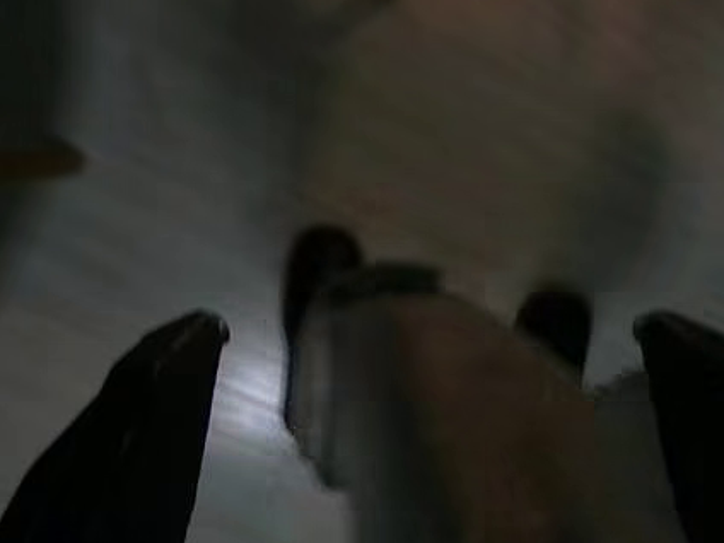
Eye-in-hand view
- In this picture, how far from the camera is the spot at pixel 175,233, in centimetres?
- 63.7 centimetres
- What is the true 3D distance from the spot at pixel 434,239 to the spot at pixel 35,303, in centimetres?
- 36.6 centimetres
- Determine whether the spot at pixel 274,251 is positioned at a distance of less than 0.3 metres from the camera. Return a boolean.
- false
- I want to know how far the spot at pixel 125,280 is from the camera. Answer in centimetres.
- 64.4 centimetres
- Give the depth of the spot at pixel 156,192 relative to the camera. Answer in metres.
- 0.634 metres
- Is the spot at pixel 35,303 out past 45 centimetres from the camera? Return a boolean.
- true
